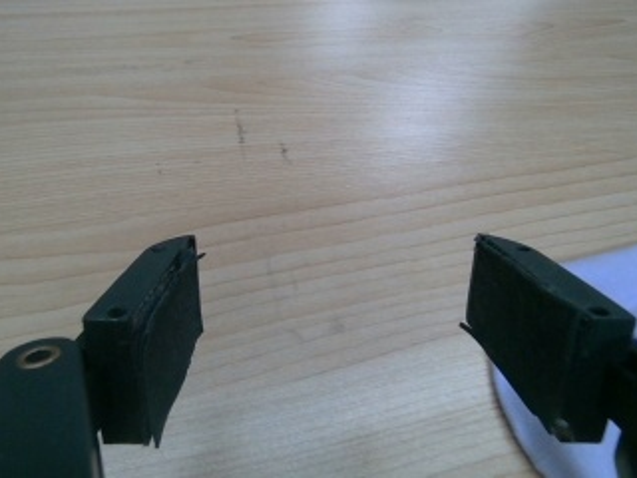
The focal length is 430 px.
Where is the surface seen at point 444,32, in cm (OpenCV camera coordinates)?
(9.2, -15.1, 32.0)

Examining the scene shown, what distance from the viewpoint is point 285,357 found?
6.06 inches

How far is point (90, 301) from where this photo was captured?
0.156 metres

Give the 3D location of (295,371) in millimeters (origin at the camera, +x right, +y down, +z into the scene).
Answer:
(-8, 47, 151)

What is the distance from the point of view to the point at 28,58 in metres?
0.243

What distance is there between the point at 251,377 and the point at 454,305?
85mm

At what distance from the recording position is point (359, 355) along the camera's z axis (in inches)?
6.23

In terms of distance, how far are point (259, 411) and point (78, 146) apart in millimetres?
156

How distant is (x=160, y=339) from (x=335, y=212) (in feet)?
0.436

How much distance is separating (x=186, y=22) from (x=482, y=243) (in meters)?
0.273

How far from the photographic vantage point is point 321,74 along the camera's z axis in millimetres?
267

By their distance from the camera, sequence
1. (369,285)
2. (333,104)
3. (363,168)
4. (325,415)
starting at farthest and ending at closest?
(333,104)
(363,168)
(369,285)
(325,415)

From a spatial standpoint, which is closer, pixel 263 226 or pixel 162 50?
pixel 263 226

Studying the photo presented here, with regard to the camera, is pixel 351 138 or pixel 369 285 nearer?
pixel 369 285

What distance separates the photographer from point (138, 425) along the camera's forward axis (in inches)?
2.73

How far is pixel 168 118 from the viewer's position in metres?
0.224

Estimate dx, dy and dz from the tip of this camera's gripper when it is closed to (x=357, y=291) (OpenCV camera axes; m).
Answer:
(0.012, 0.015, 0.062)

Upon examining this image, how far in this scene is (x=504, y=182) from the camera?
8.90 inches

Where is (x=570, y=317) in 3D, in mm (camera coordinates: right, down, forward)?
(41, 13, 74)

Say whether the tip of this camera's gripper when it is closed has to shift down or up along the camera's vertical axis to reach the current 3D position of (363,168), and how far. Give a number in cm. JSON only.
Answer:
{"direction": "up", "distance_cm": 4.2}

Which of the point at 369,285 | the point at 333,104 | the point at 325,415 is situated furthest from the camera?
the point at 333,104

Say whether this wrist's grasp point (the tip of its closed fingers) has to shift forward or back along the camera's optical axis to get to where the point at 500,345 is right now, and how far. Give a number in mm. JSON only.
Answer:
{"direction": "back", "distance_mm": 20}

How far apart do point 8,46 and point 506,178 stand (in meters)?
0.299

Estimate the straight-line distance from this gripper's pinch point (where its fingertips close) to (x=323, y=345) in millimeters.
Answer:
56

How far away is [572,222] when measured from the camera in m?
0.214

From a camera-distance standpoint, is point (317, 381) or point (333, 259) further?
point (333, 259)

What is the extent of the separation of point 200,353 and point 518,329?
10.6cm
